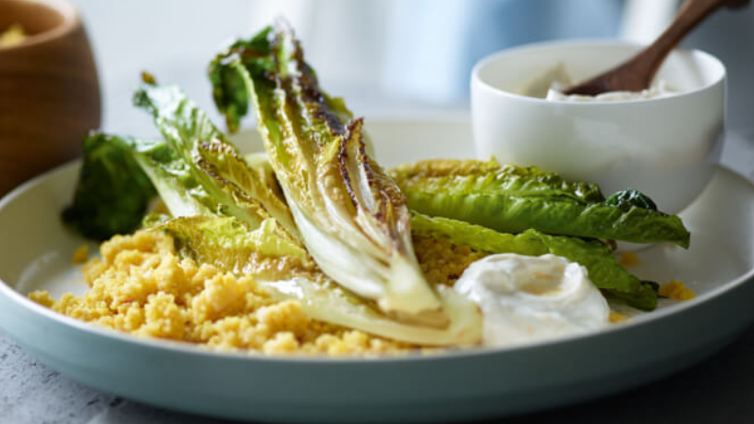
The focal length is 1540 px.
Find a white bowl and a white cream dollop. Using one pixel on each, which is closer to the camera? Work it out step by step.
White bowl: at (604, 127), depth ≈ 57.8 cm
White cream dollop: at (532, 298), depth ≈ 50.5 cm
Depths: 50.5 < 57.8
Closer to the camera: white cream dollop
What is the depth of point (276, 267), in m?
0.542
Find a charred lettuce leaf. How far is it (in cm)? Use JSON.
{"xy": [332, 181], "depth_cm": 56.1}
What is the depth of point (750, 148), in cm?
76.5
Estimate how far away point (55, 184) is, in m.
0.668
